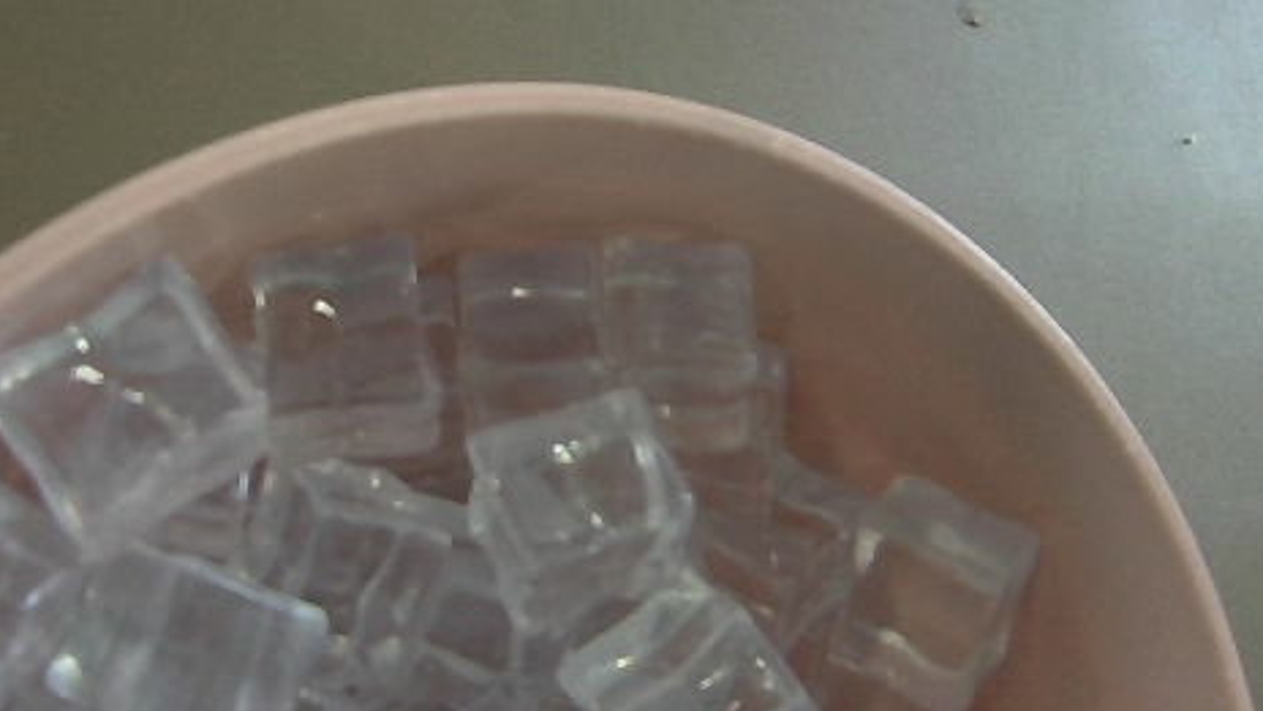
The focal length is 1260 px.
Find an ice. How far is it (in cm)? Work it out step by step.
Location: (126, 409)
Edges: (32, 469), (229, 349)
Span in pixels = sqrt((229 - 32)**2 + (469 - 349)**2) = 231 px
True span ~ 2.5 cm
Depth = focal length * true span / span in pixels = 1260 * 2.5 / 231 = 13.6 cm
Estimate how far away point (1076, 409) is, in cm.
16.6
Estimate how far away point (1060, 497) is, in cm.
17.6
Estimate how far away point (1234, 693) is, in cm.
16.8
